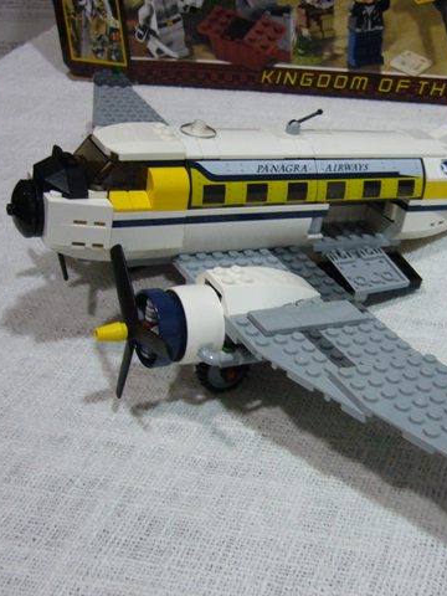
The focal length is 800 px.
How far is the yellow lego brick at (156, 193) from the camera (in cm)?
33.3
